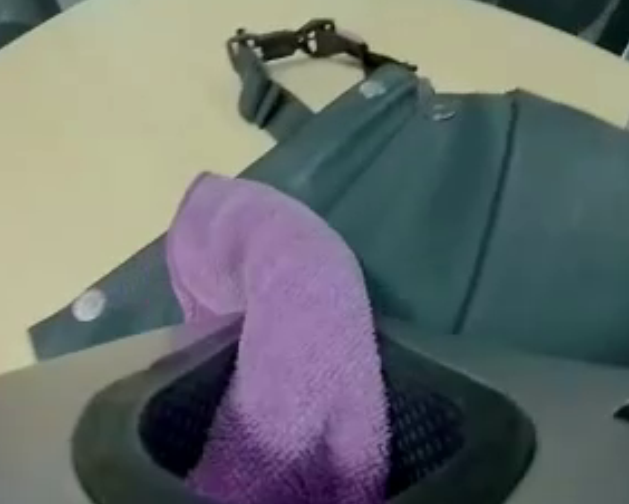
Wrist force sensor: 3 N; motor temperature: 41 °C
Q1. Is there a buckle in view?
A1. Yes, a black one.

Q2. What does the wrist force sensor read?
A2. 3 N

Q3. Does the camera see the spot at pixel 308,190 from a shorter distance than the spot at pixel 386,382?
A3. nope

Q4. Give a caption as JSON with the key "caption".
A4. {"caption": "A purple cloth in front of a dark green item on a pale table"}

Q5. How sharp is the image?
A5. The image is rather soft and lacks fine detail.

